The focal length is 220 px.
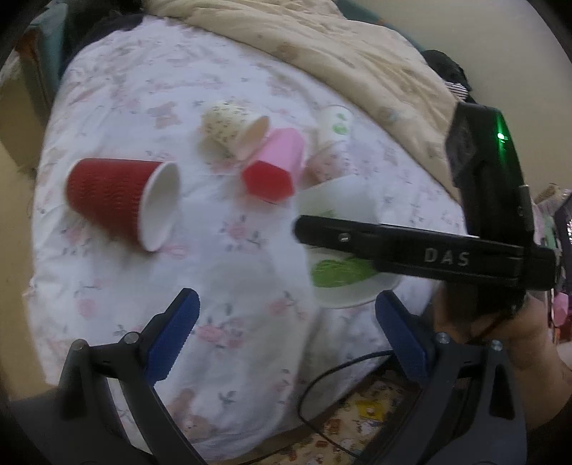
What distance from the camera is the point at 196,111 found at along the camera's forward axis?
0.29 metres

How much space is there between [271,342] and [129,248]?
0.586ft

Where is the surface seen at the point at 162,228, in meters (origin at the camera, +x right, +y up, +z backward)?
(-0.134, 0.001, -0.211)

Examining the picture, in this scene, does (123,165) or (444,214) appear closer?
(123,165)

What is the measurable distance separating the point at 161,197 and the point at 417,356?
0.25 metres

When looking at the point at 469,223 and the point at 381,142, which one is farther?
the point at 381,142

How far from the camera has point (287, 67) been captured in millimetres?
423

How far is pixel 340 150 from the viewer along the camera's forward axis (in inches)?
10.89

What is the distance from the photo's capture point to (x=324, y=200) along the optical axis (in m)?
0.14

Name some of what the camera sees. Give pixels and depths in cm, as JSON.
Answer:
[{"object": "floral sheet", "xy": [221, 286], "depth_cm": 21.8}]

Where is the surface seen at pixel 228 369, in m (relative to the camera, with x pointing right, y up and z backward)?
(-0.057, -0.135, -0.177)

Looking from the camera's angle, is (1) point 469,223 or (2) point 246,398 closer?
(1) point 469,223

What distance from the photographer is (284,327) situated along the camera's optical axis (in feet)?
0.72

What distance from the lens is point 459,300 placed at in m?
0.11

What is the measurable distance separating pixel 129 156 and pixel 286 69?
1.294 feet

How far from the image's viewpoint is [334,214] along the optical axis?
0.14 m

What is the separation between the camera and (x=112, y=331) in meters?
0.14

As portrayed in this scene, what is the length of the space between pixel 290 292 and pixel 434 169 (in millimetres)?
457
